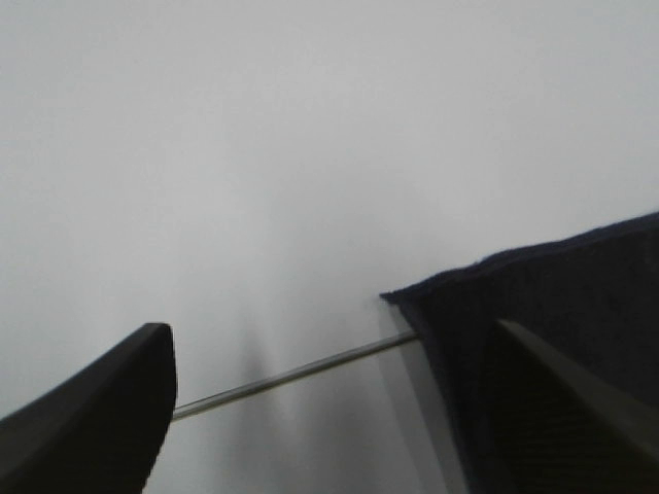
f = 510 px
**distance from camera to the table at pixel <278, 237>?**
0.223m

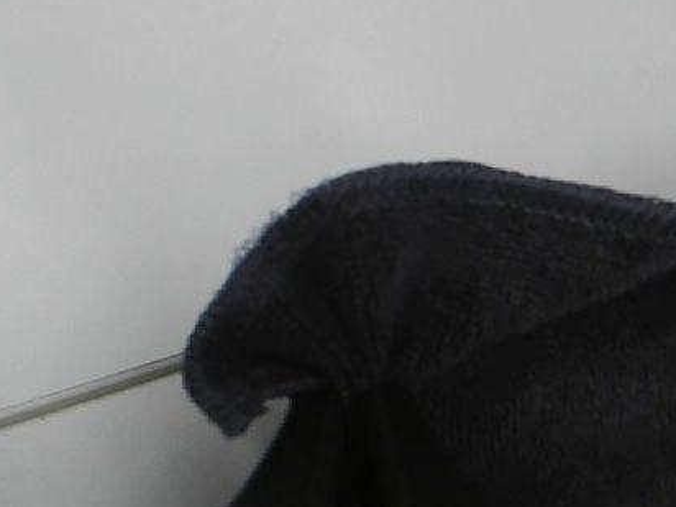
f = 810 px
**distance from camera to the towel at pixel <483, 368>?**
0.180m

